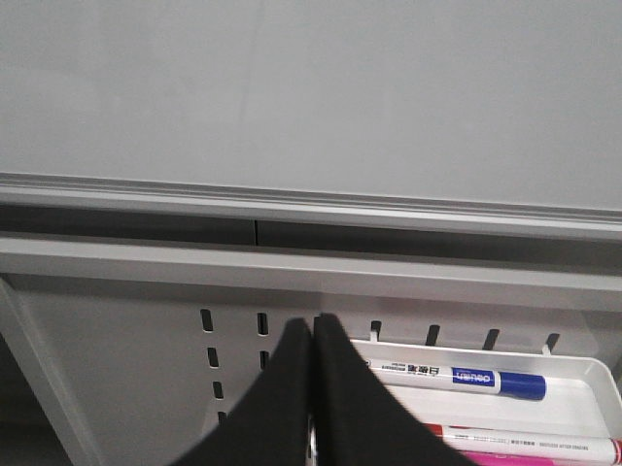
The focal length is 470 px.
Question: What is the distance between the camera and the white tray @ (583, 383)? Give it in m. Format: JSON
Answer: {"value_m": 0.303}

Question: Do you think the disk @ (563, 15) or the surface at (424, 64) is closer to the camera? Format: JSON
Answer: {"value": null}

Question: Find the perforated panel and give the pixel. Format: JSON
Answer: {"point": [127, 360]}

